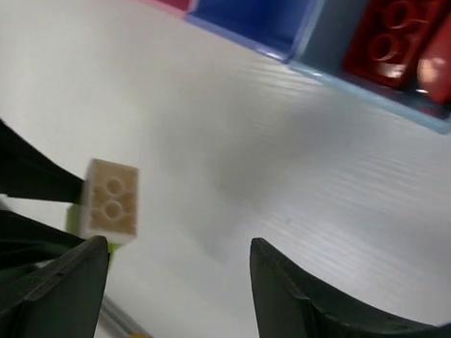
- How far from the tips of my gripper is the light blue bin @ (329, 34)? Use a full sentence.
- Measured at the fingertips, my distance to the light blue bin @ (329, 34) is 12.7 centimetres.
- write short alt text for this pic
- Blurry wrist-camera view of black gripper fingers and a beige toy brick above a pale table with bins along the top edge.
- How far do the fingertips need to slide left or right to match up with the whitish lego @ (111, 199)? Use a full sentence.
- Seen from the wrist camera, the whitish lego @ (111, 199) is offset from the fingertips by 4.4 centimetres left.
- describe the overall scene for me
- The camera looks down at a pale, mostly empty tabletop. Black gripper parts come in from the left and bottom, with a beige studded brick and a bit of green between the fingers on the left. Along the top are parts of blue bins, and the one at the right has red bricks in it.
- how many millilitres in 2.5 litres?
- 2500 ml
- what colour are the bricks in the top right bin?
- red
